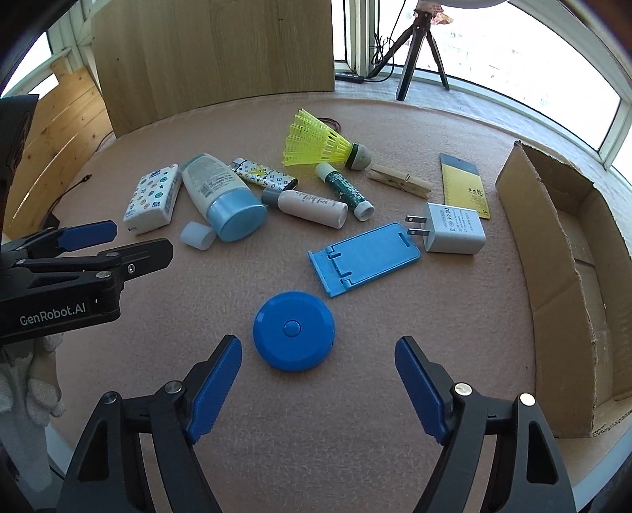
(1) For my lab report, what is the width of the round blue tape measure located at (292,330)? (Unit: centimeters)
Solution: 4.9 cm
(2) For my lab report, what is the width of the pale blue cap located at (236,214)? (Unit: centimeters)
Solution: 4.1 cm
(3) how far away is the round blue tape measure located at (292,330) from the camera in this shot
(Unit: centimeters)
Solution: 14.1 cm
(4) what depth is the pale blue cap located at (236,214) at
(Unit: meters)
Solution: 0.168 m
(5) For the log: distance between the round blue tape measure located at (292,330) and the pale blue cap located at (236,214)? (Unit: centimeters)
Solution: 9.3 cm
